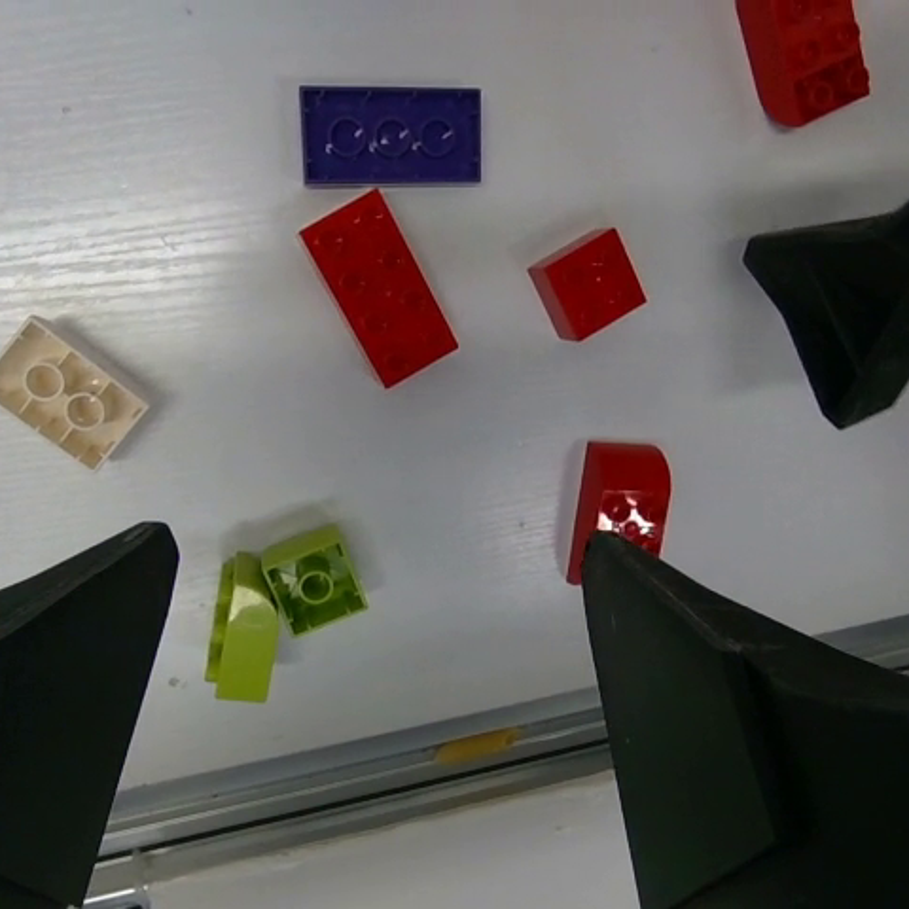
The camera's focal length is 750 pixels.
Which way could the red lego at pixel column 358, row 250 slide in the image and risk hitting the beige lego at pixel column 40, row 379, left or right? Left
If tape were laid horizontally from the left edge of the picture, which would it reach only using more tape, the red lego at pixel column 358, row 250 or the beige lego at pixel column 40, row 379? The red lego
